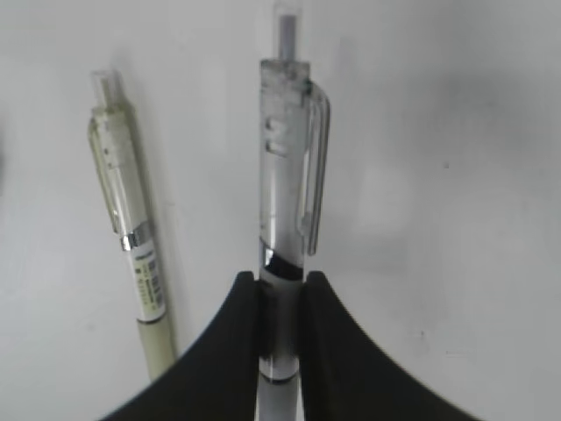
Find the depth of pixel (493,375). Its depth is about 6.7 inches.
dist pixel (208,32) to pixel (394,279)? Around 4.2 inches.
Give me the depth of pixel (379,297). Roughly 6.4 inches.
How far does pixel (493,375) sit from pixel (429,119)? That's roughly 4.3 inches.
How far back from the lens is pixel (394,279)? Roughly 6.3 inches from the viewpoint.
